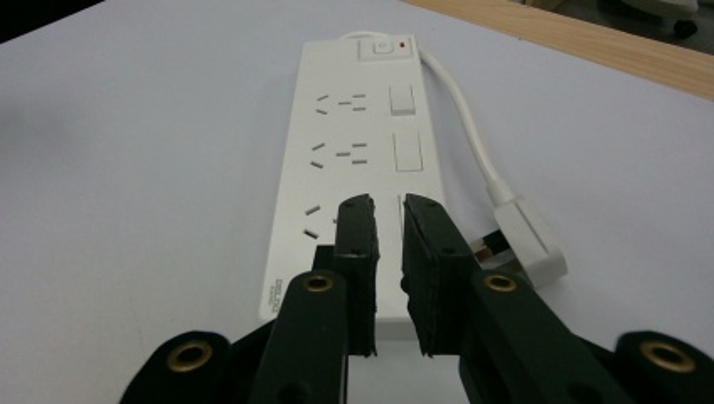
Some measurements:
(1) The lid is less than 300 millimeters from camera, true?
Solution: Not in frame
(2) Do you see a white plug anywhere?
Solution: Yes
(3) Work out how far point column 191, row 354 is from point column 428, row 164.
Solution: 156 millimeters
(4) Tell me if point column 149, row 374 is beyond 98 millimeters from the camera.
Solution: No
